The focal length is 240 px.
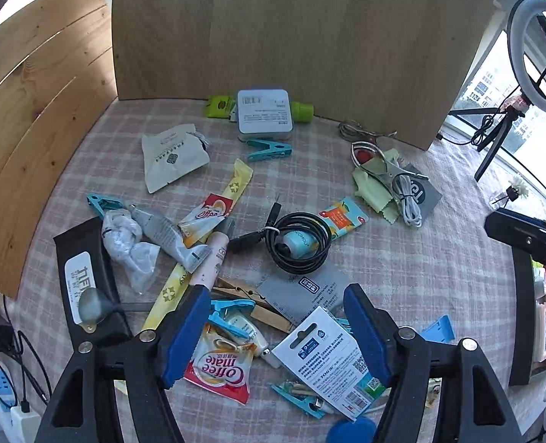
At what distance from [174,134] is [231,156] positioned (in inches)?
3.30

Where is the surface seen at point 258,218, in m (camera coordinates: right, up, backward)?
(-0.015, 0.003, -0.235)

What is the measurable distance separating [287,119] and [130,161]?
0.669ft

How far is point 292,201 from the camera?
249 millimetres

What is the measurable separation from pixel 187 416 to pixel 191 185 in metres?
0.23

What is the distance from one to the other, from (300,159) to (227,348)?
222 mm

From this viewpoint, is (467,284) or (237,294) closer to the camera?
(237,294)

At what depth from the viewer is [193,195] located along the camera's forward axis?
23.8cm

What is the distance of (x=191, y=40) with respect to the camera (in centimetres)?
23.6

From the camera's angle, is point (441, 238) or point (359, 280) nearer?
point (359, 280)

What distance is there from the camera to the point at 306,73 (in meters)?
0.27

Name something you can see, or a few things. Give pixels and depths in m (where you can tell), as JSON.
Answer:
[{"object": "crumpled clear wrapper", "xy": [129, 244]}, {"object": "green cloth", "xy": [373, 192], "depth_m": 0.256}, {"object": "coiled black cable", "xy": [301, 241]}, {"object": "Coffee mate sachet", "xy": [221, 370], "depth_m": 0.159}, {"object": "black flat pack", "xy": [85, 271], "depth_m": 0.170}, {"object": "metal spoon", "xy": [93, 303], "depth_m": 0.158}]

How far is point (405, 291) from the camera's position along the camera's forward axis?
21.8cm

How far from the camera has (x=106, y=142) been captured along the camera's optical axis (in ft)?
0.85

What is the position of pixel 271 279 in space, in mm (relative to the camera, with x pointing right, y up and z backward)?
(-1, -51, -201)

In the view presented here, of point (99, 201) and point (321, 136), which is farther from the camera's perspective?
point (321, 136)

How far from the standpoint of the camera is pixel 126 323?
165mm

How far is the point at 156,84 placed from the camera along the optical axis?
0.29 m
